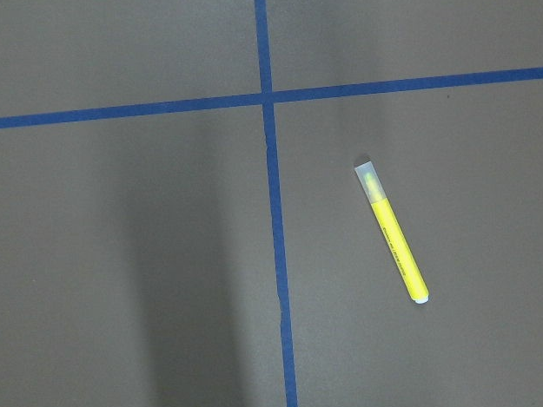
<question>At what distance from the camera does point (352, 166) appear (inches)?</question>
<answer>About 14.2 inches.</answer>
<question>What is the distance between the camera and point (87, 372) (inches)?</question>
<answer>About 15.1 inches.</answer>
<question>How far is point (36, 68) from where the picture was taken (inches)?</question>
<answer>About 14.5 inches.</answer>
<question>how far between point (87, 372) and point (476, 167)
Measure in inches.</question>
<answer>About 16.1 inches.</answer>
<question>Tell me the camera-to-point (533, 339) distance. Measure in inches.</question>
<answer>About 14.3 inches.</answer>
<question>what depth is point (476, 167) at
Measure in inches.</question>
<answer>About 14.1 inches.</answer>
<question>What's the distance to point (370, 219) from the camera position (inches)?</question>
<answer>About 14.3 inches.</answer>
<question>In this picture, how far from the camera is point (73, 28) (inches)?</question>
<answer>About 14.4 inches.</answer>
